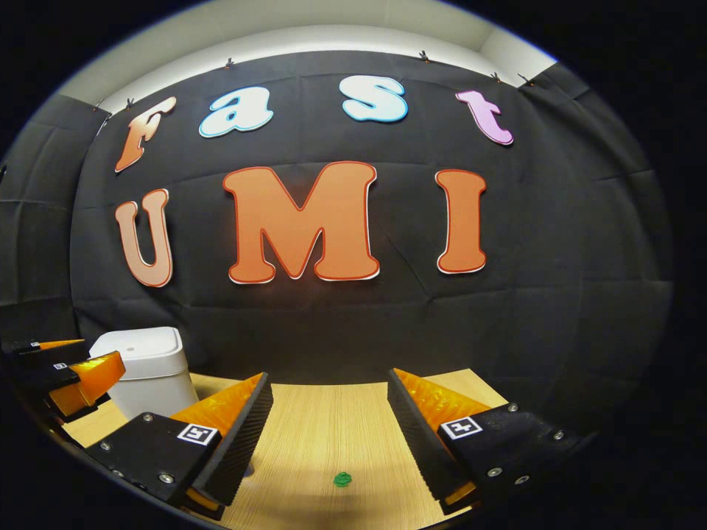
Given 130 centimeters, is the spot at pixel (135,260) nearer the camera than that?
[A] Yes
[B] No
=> [A] Yes
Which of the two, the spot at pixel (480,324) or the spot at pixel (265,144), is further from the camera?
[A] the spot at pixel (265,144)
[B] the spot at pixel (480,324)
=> [B] the spot at pixel (480,324)
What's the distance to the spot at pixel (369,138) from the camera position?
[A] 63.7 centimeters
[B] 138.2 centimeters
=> [A] 63.7 centimeters
